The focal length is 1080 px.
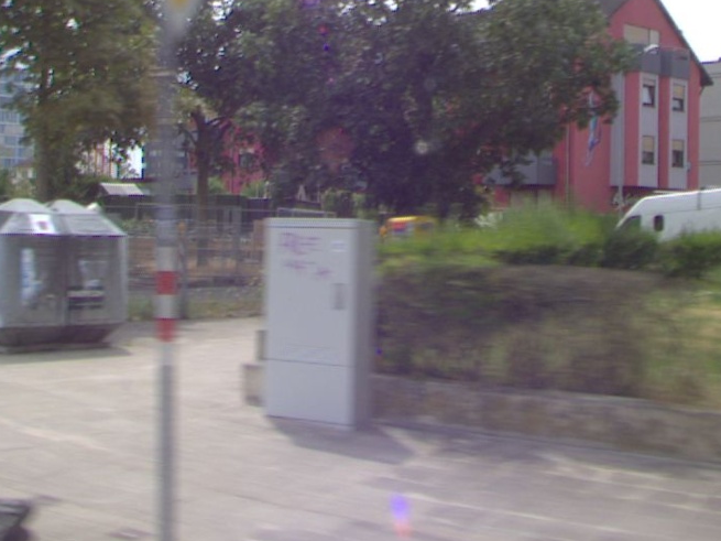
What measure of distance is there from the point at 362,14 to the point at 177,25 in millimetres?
17414

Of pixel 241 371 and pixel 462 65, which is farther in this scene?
pixel 462 65

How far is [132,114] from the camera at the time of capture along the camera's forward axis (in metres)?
17.1

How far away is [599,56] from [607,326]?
47.3 feet

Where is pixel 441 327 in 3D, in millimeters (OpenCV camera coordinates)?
(607, 404, 8147)

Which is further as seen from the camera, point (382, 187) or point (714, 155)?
point (714, 155)

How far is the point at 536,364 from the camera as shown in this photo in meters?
7.83

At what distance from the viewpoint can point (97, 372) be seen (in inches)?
397

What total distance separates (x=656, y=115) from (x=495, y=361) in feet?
161

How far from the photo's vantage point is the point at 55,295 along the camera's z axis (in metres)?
11.7

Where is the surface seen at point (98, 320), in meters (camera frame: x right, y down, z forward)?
(-2.94, 0.53, 12.13)

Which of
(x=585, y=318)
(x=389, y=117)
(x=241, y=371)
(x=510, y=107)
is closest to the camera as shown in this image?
(x=585, y=318)

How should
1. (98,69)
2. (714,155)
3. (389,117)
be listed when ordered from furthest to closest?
(714,155), (389,117), (98,69)

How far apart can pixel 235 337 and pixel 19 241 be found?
3239mm

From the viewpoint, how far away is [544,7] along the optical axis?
63.5 feet

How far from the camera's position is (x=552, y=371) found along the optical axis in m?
7.81

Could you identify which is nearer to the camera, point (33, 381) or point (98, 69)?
point (33, 381)

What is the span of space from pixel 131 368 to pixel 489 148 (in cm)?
1425

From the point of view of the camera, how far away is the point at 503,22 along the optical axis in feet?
65.1

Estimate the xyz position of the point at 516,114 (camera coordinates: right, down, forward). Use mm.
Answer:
(3048, -2943, 21053)

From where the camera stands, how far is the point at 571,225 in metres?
15.0

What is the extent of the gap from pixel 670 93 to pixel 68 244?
1907 inches

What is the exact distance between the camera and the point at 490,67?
24179 mm
